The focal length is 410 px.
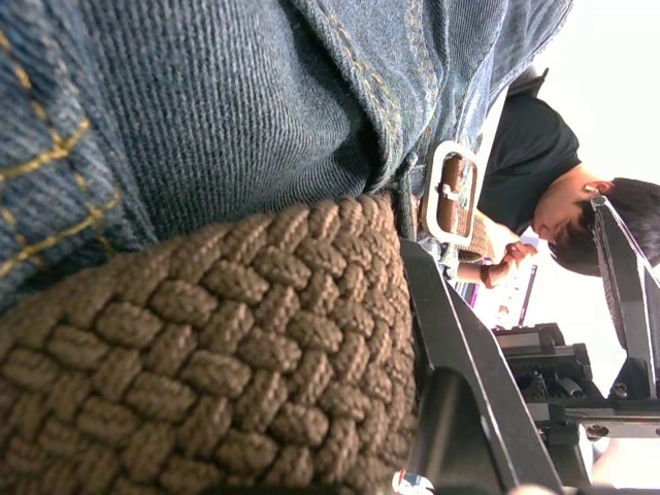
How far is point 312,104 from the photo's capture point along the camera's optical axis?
0.078 meters

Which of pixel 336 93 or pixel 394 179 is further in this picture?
pixel 394 179

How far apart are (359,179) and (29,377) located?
67mm

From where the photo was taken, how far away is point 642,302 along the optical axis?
0.142 metres

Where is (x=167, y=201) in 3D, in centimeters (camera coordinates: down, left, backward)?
(-0.7, 2.7, -6.9)

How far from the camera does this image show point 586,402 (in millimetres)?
142

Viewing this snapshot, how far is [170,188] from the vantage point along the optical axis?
68mm

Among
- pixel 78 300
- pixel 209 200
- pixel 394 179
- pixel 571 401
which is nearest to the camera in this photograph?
pixel 78 300

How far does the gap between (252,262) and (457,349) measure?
34 mm

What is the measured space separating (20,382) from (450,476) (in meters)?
0.061

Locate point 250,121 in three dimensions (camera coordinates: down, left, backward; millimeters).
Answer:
(-21, 13, -68)

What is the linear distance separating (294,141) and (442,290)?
3.8cm

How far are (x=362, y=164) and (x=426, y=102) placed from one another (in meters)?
0.034

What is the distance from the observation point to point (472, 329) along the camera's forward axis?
0.218ft

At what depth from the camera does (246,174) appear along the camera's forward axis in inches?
2.87

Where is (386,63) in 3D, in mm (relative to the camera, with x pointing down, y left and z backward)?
(-42, -13, -94)

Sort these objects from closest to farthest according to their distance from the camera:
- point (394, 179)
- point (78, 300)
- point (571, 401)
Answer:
point (78, 300) < point (394, 179) < point (571, 401)

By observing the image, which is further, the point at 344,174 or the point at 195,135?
the point at 344,174

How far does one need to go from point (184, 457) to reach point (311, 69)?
6.7cm

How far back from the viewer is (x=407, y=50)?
0.105 metres

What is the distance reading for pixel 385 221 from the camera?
0.220ft

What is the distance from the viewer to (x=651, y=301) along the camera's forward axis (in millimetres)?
142

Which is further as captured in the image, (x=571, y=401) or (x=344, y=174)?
(x=571, y=401)
